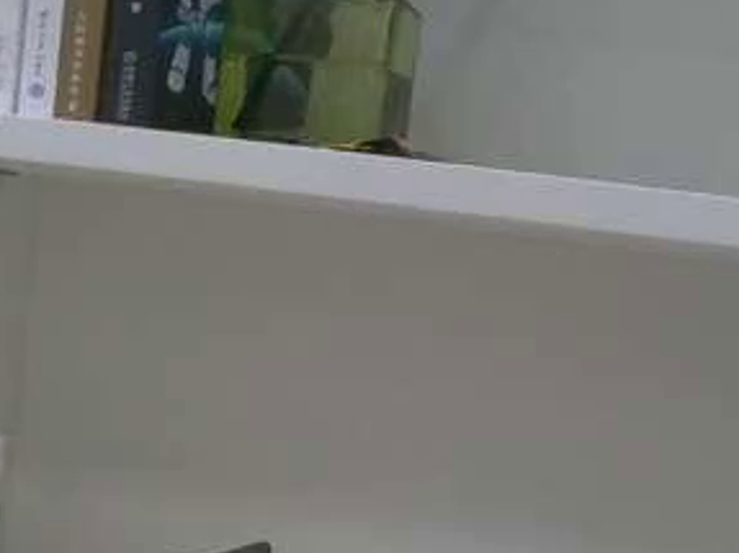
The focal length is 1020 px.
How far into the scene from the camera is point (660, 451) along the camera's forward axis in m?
0.589

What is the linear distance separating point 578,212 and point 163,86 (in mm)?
209

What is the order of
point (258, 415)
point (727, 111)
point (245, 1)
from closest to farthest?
point (245, 1) → point (727, 111) → point (258, 415)

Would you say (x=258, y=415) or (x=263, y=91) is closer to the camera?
(x=263, y=91)

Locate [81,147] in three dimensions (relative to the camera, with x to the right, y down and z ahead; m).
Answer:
(-0.114, -0.051, 0.414)

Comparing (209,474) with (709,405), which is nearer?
(709,405)

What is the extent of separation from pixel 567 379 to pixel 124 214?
0.301m

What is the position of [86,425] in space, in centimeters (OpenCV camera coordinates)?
(-18.4, 9.8, 67.2)

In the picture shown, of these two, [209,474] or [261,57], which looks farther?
[209,474]

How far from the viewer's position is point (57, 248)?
0.677 m

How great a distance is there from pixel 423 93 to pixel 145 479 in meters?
0.305

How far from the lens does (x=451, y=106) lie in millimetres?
620

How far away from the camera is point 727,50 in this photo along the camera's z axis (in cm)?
58.1

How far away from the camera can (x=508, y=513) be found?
23.98 inches

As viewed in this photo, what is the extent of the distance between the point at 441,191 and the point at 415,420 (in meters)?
0.271

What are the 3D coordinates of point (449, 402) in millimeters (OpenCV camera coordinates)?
(49, 78, 617)

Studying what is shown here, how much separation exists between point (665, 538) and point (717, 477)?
4.9 centimetres

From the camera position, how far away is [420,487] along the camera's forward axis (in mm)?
621

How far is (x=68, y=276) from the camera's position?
2.216 ft

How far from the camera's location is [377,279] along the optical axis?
628 mm

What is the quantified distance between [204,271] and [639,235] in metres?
0.355

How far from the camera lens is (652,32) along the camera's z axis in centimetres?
59.1

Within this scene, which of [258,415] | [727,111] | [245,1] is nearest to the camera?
[245,1]
